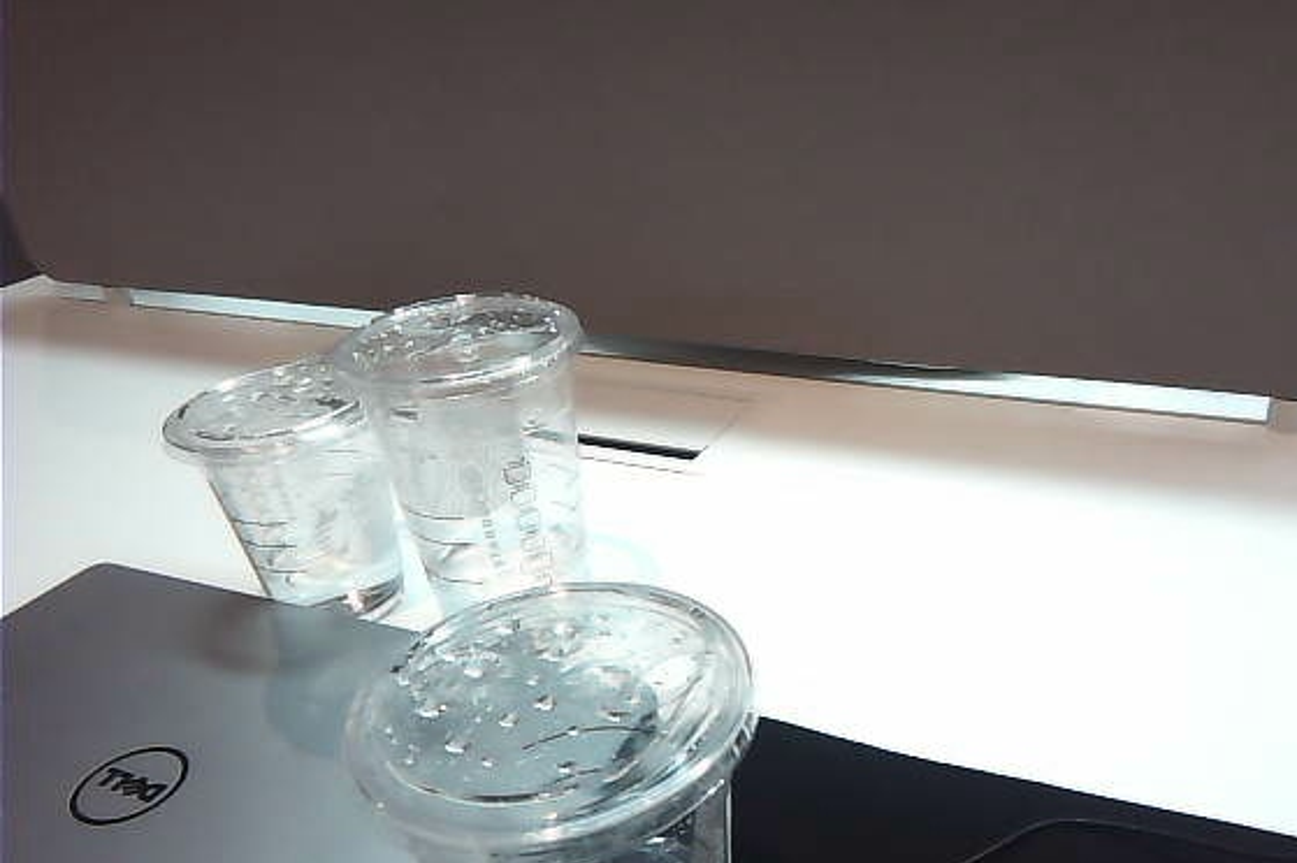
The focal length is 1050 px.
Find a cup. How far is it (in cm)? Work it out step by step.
Location: (548, 748)
Edges: (416, 857), (735, 766)
Apparent size = sqrt((735 - 416)^2 + (857 - 766)^2) = 332 px
Actual size: about 7.2 cm
Depth = focal length * actual size / apparent size = 1050 * 7.2 / 332 = 22.8 cm
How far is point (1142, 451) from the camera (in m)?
0.60
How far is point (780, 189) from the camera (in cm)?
64.9
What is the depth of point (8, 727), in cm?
42.5
